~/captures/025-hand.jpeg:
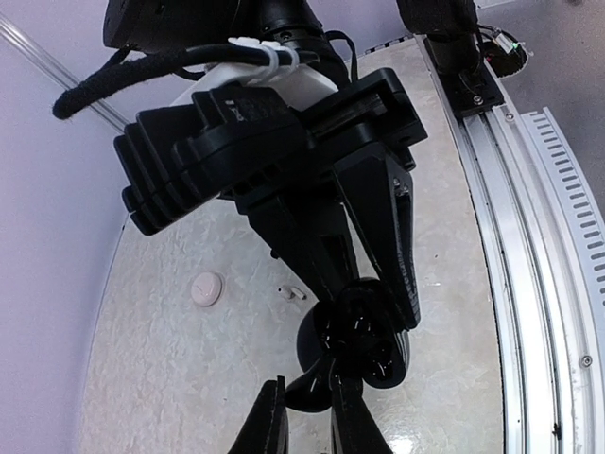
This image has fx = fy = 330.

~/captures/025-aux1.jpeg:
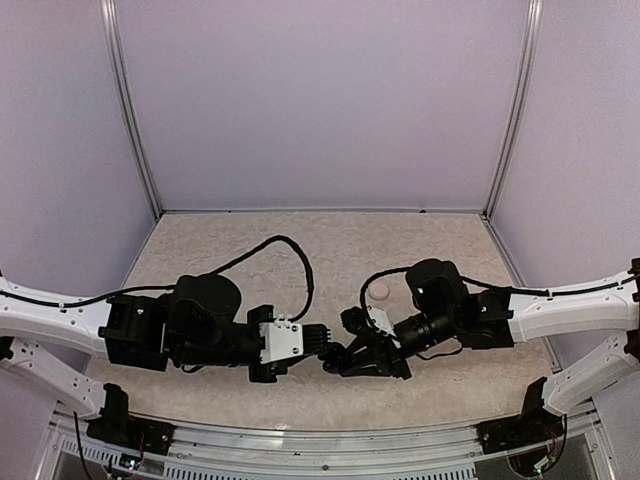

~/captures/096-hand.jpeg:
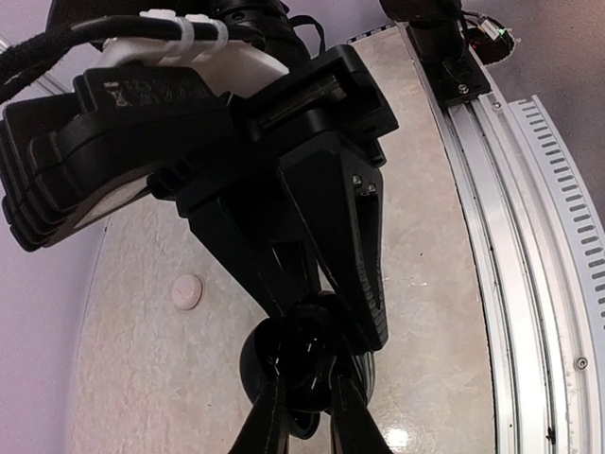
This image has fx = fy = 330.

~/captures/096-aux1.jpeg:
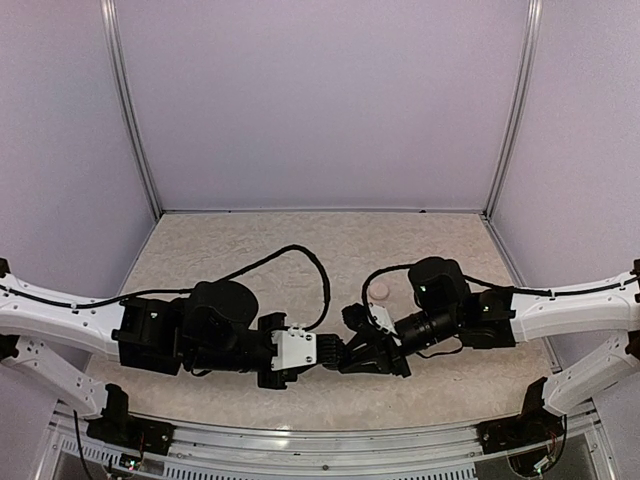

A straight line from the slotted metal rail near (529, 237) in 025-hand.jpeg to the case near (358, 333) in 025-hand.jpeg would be 239 millimeters long.
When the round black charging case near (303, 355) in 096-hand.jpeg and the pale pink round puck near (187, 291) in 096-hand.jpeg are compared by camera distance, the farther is the pale pink round puck.
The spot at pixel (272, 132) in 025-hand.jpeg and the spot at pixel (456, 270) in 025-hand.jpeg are 269 millimeters apart.
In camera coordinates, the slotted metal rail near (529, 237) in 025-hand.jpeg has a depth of 266 millimeters.
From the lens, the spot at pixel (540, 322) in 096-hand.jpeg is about 217 millimeters away.
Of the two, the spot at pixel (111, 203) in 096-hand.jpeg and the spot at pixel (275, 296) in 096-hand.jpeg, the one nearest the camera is the spot at pixel (111, 203) in 096-hand.jpeg.
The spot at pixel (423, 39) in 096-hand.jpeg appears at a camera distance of 352 millimeters.
